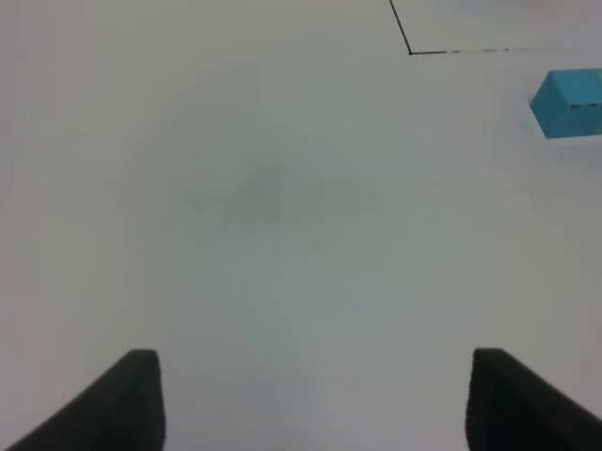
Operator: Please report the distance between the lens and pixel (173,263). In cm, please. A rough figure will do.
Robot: 39 centimeters.
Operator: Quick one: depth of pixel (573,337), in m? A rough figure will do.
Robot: 0.38 meters.
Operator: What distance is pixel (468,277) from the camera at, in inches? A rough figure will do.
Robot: 16 inches.
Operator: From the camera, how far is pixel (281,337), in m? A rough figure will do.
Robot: 0.37 meters.
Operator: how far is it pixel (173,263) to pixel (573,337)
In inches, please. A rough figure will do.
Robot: 11 inches.
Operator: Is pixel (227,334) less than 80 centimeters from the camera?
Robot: Yes.
